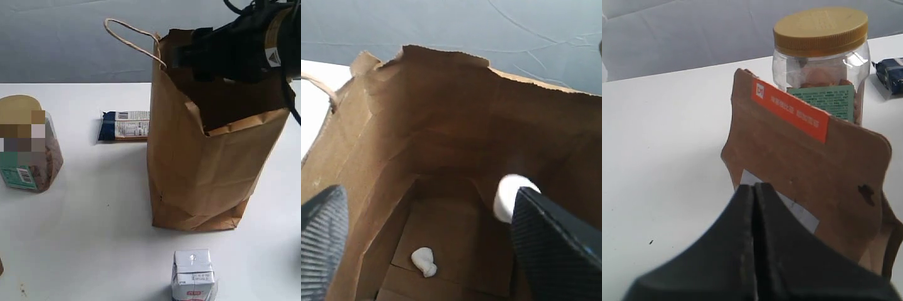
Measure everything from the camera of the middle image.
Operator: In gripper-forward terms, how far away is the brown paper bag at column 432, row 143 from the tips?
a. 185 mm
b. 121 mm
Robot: a
